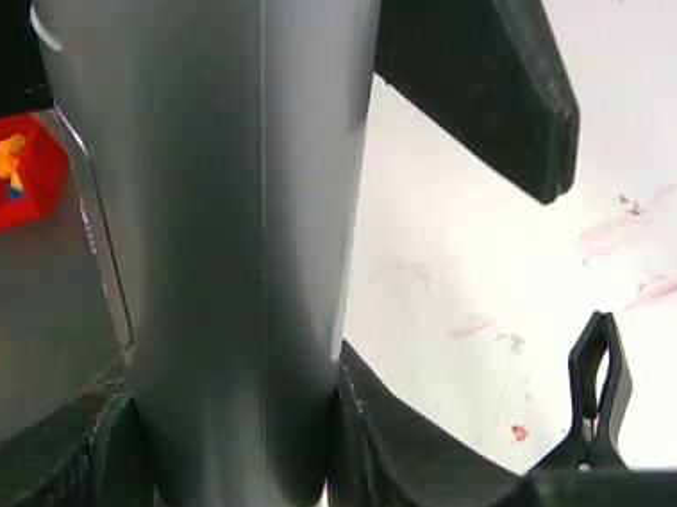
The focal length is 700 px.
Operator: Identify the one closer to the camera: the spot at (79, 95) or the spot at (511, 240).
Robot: the spot at (79, 95)
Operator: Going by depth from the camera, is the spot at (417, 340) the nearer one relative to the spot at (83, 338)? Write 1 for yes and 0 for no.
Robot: 1
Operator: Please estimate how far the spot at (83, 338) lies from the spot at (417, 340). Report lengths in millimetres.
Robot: About 378mm, straight-line.
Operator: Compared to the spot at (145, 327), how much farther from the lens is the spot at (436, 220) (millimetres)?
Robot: Roughly 574mm.
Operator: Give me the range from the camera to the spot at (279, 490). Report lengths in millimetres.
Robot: Somewhere near 119mm.
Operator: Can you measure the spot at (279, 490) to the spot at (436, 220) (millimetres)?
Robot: Roughly 559mm in a straight line.
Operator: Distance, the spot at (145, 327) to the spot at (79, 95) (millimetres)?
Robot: I get 34mm.
